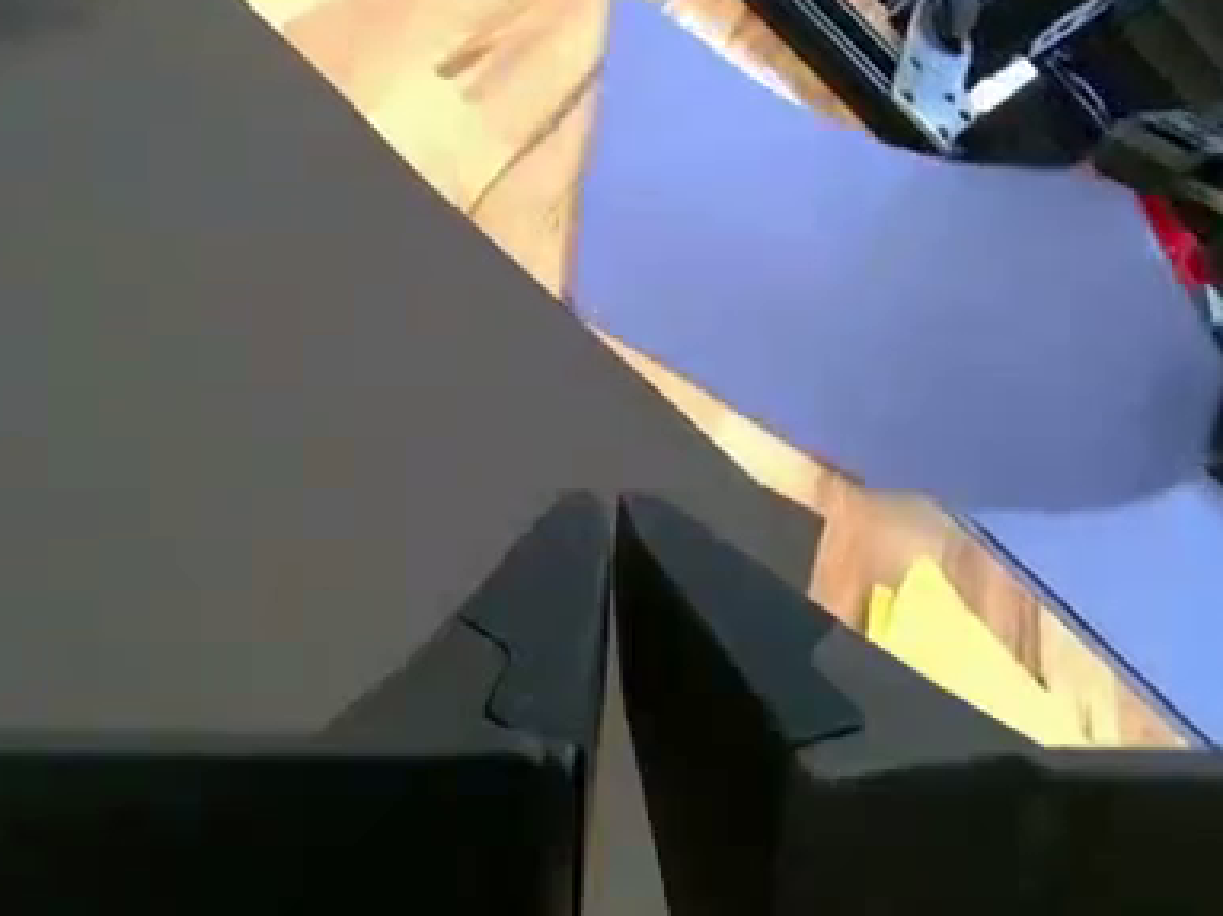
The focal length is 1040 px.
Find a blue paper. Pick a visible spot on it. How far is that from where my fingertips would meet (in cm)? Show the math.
Where the fingertips would meet: pixel (614, 540), depth ≈ 11.0 cm
Blue paper: pixel (803, 231), depth ≈ 47.6 cm
Ahead = object depth - fingertip depth = 47.6 - 11.0 = 36.6 cm
Right of the fingertips ≈ 12.1 cm
Down from the fingertips ≈ -7.8 cm
Distance = √(ahead² + right² + down²) = √(36.6² + 12.1² + (-7.8)²) = 39.3 cm
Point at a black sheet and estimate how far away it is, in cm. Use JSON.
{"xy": [43, 406], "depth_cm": 23.3}
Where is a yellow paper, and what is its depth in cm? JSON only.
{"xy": [930, 630], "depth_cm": 39.6}
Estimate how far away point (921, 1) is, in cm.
71.5
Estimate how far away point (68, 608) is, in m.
0.216
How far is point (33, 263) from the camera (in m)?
0.249
